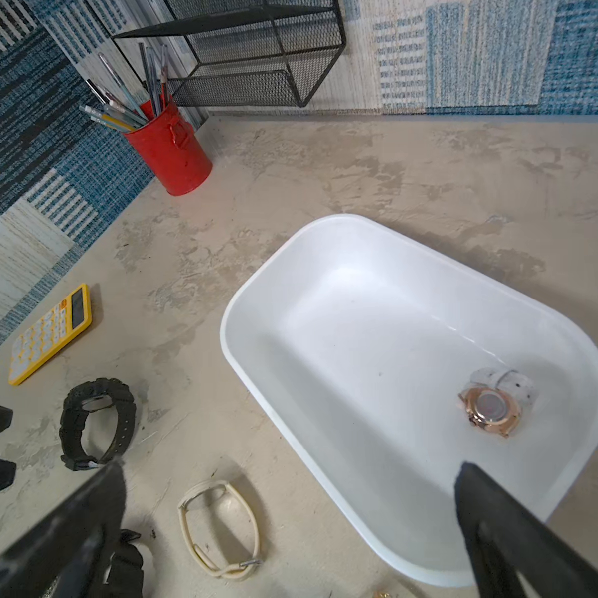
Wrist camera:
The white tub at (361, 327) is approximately 16.8 cm in width.
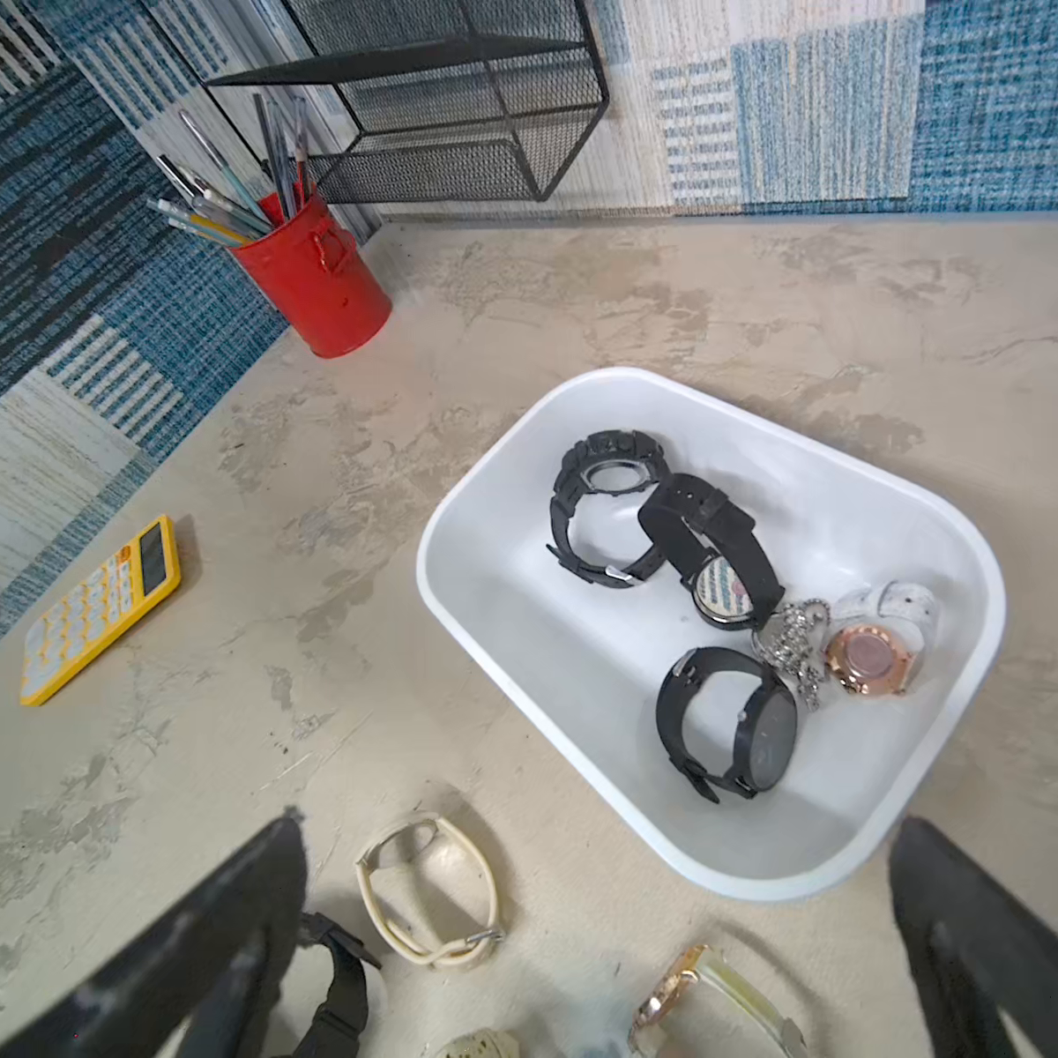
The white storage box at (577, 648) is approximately 16.8 cm in width.
